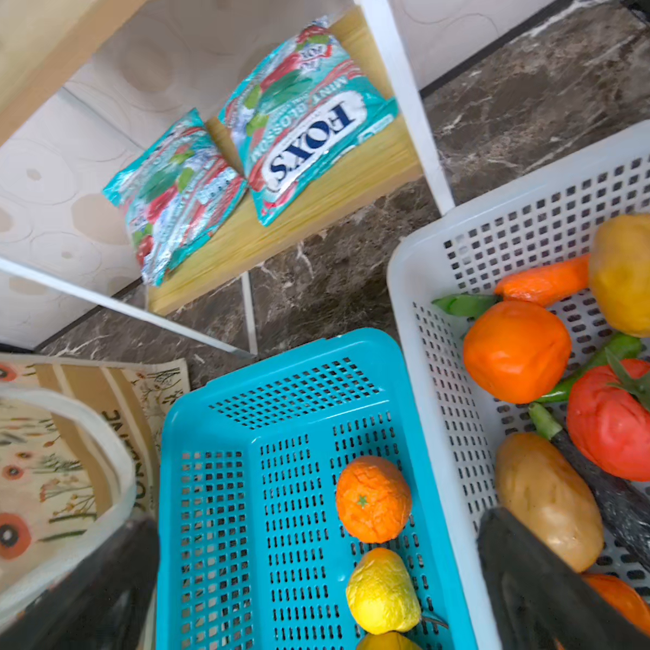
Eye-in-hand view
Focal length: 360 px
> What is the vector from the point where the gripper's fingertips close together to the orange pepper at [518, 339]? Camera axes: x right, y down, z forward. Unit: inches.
[5.8, -1.5, 6.9]
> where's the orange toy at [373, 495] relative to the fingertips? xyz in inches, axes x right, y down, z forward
[1.8, 3.4, 8.4]
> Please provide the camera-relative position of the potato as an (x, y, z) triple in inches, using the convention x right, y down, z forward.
[5.9, 4.2, 9.7]
